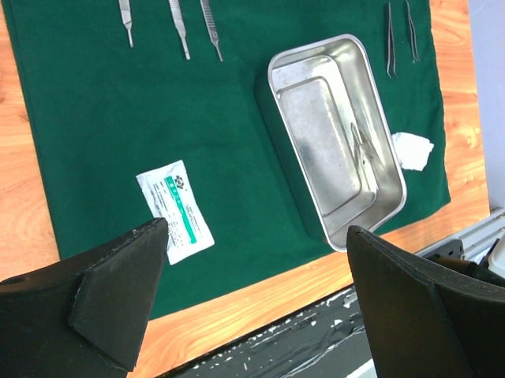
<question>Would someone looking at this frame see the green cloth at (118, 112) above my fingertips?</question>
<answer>Yes.</answer>
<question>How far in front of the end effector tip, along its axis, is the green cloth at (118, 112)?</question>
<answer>6.0 inches from the fingertips.</answer>
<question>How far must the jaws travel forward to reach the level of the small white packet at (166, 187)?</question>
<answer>Estimated 4.4 inches.</answer>
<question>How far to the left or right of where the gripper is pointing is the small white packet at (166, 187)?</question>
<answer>3.6 inches left, more or less.</answer>
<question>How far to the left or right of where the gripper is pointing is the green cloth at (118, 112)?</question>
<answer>Something like 5.1 inches left.</answer>
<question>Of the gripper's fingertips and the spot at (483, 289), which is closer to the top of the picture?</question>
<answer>The gripper's fingertips are closer to the top edge than the spot at (483, 289).</answer>
